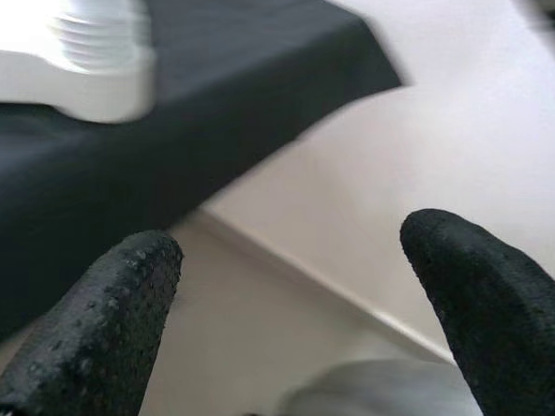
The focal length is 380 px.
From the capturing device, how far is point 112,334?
0.063 meters

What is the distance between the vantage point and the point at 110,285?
6.8 centimetres

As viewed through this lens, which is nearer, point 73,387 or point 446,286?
point 73,387

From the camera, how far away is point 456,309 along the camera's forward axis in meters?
0.079

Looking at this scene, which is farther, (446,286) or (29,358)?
(446,286)

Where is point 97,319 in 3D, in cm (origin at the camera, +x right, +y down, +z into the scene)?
(-3.0, 1.8, 6.2)

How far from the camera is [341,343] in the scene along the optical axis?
2.847 feet

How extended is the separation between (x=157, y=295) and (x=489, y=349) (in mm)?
67

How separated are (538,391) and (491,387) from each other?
1.0 cm

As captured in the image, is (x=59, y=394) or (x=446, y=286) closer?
(x=59, y=394)

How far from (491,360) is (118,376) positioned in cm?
6.6

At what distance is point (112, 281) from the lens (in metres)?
0.069

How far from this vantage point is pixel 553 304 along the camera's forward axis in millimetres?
62

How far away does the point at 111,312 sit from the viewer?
0.064m

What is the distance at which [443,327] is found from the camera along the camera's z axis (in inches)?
3.34

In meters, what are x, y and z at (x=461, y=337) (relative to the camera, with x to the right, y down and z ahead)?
(0.037, 0.026, 0.077)

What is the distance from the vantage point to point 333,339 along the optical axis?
0.868 metres

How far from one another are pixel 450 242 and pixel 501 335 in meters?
0.023

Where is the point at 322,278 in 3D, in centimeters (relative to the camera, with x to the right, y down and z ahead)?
(11.5, 17.6, 95.1)
